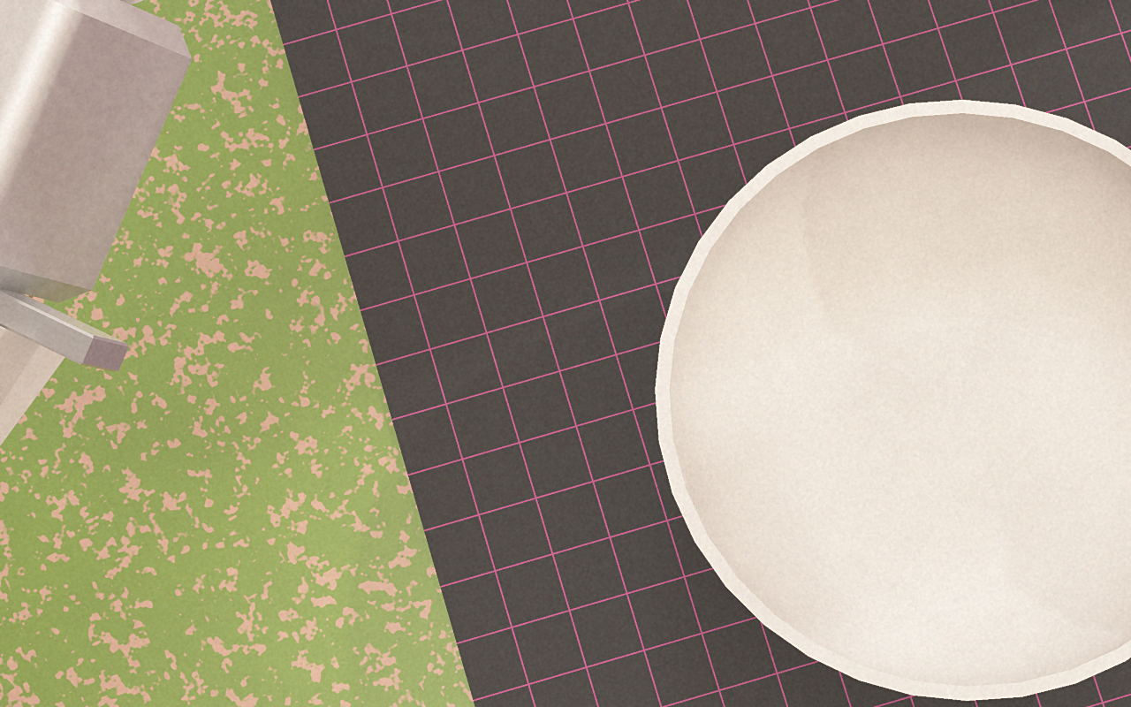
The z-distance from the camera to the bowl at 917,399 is 83cm.
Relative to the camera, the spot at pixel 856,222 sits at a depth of 83cm.
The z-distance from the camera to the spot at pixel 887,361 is 83cm.
